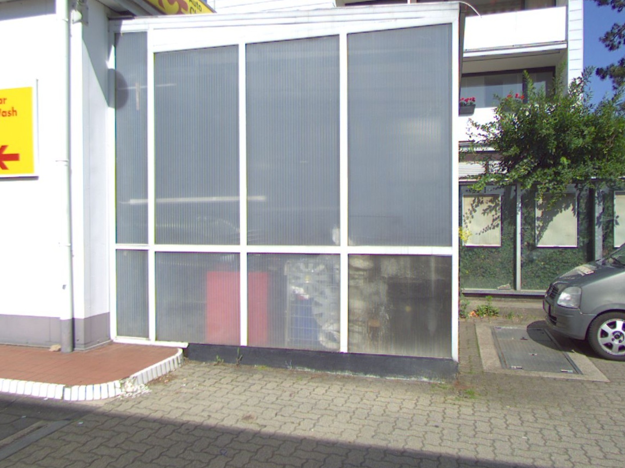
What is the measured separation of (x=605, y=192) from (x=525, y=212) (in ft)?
3.90

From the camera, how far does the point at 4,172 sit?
5.82 meters

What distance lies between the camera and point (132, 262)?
5.76 m

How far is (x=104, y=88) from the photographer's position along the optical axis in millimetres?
5689

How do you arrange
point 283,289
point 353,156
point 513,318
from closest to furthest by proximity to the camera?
1. point 353,156
2. point 283,289
3. point 513,318

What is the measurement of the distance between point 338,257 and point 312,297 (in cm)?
48

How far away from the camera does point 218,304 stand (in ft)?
18.4

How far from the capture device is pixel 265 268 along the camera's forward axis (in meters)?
5.48

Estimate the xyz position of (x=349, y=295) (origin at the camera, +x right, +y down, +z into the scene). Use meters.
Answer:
(0.35, 0.57, 5.19)

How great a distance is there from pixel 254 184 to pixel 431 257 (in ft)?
6.12

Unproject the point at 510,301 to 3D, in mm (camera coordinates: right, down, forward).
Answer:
(3274, 1077, 9042)

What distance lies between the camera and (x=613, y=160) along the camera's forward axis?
8.68 meters

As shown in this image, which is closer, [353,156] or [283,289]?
[353,156]

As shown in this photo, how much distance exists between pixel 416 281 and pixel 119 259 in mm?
3202

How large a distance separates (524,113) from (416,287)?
494 cm

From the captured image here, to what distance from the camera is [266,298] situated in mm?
5551

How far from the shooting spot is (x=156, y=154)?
5.65 m

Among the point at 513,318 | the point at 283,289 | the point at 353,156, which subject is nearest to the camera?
the point at 353,156

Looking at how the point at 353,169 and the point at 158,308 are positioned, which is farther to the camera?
the point at 158,308

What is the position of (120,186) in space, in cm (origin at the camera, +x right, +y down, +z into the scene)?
(-212, -51, 583)

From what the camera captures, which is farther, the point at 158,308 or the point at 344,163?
the point at 158,308

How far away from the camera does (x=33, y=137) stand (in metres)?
5.47

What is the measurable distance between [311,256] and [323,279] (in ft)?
0.82
